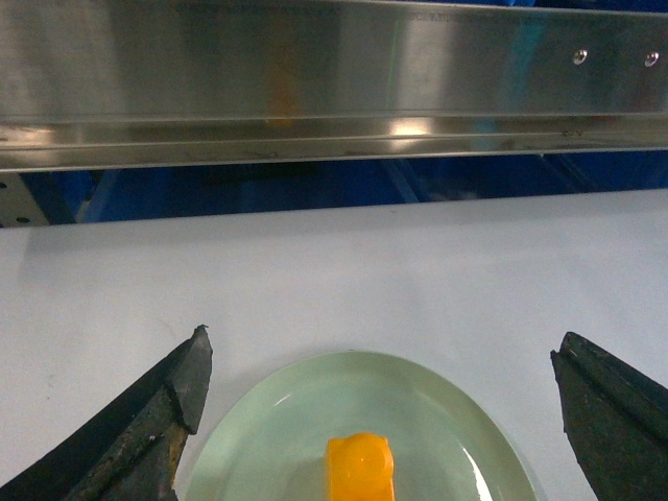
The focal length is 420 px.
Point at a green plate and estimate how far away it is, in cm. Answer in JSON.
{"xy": [263, 453], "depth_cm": 23.4}
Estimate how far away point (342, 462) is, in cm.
19.2
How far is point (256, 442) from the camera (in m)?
0.24
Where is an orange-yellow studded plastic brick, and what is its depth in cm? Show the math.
Position in the image: (358, 459)
Edge pixels: (325, 467), (392, 467)
Apparent size = 392 − 325 = 67 px
Actual size ≈ 3.1 cm
Distance from the camera = focal length × actual size / apparent size = 420 × 3.1 / 67 = 19.4 cm
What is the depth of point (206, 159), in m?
0.28
